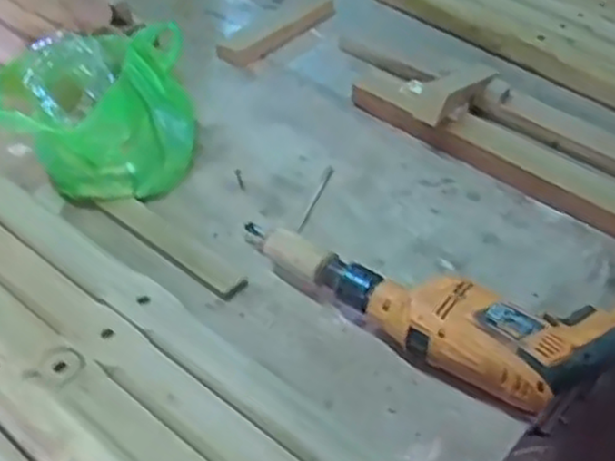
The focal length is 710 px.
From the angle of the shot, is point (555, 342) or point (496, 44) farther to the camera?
point (496, 44)

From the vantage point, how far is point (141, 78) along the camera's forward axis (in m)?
0.791

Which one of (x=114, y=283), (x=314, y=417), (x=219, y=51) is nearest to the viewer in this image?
(x=314, y=417)

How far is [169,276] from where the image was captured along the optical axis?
2.424 feet

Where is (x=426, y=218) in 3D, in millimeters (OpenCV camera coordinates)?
(133, -13, 781)

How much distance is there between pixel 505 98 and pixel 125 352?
0.544m

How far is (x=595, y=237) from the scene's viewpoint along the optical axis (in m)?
0.746

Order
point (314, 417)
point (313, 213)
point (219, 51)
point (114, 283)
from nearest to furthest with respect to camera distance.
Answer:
point (314, 417)
point (114, 283)
point (313, 213)
point (219, 51)

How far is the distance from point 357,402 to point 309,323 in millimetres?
105

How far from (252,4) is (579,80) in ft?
1.647

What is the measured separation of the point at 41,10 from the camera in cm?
82.0

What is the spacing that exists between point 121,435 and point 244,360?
0.116m

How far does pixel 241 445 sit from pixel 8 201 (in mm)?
390

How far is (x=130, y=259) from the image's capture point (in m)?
0.756

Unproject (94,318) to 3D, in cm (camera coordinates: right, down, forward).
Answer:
(-19.2, 8.0, 65.9)

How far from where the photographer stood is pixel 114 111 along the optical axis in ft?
2.587

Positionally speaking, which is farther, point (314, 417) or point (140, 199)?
point (140, 199)

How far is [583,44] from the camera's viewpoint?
0.942 meters

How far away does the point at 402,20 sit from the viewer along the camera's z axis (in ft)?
3.523

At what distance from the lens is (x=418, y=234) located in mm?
765

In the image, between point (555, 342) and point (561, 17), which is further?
point (561, 17)

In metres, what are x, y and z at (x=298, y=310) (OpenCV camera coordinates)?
(-0.008, 0.080, 0.709)

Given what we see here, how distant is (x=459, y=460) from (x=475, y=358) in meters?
0.085
